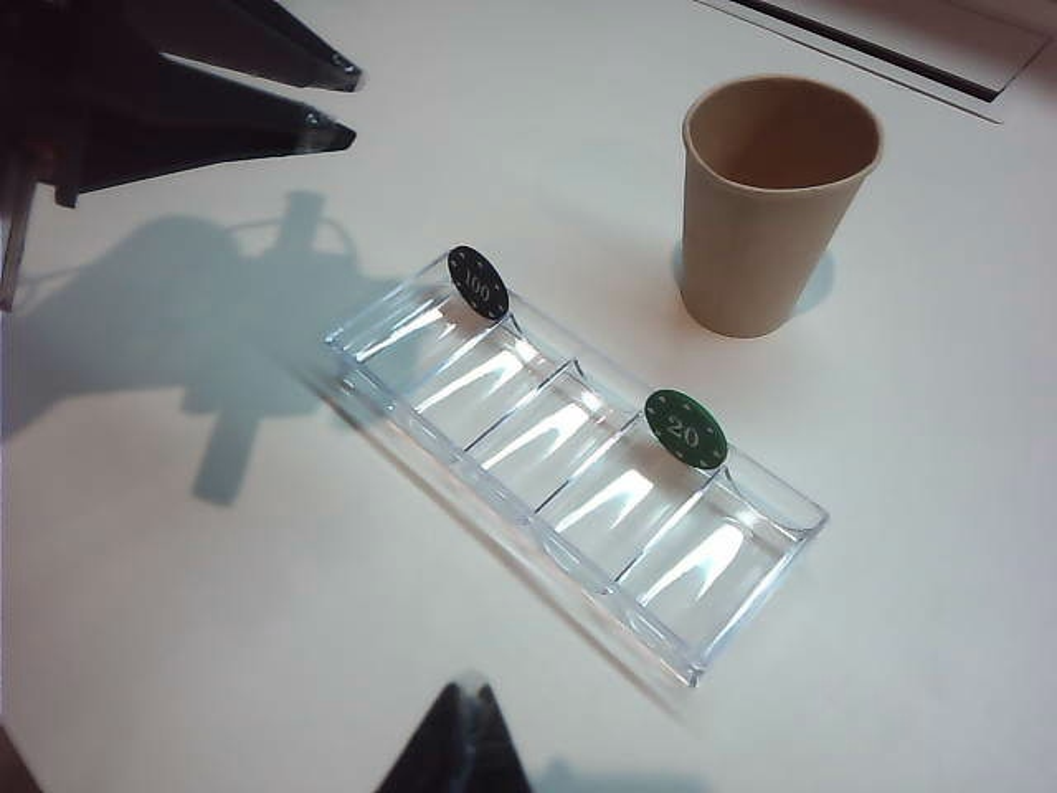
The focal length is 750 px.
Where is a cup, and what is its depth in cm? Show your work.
Pixel: (783, 149)
Endpoints: (780, 325), (782, 77)
Apparent size = sqrt((782 - 780)**2 + (325 - 77)**2) = 248 px
Actual size ~ 10.5 cm
Distance from the camera = focal length * actual size / apparent size = 750 * 10.5 / 248 = 31.8 cm
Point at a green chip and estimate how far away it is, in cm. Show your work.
Pixel: (684, 428)
Endpoints: (651, 395), (720, 464)
Apparent size = sqrt((720 - 651)**2 + (464 - 395)**2) = 98 px
Actual size ~ 3.8 cm
Distance from the camera = focal length * actual size / apparent size = 750 * 3.8 / 98 = 29.1 cm
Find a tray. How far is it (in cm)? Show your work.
Pixel: (534, 425)
Endpoints: (362, 310), (760, 603)
Apparent size = sqrt((760 - 362)**2 + (603 - 310)**2) = 494 px
Actual size ~ 22.4 cm
Distance from the camera = focal length * actual size / apparent size = 750 * 22.4 / 494 = 34.0 cm
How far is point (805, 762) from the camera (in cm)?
24.8
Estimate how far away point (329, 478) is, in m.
0.316
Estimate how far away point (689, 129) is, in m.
0.293
